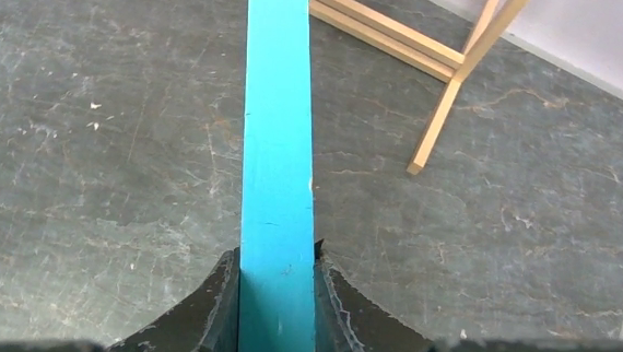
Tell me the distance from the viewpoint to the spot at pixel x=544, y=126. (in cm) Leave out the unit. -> 58.5
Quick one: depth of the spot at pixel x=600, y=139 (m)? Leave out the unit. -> 0.591
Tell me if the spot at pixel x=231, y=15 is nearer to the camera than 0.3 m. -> nope
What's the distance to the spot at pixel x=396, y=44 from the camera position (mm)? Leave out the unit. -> 577
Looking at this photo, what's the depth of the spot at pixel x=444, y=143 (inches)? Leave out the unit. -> 21.7
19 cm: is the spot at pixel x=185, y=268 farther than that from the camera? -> yep
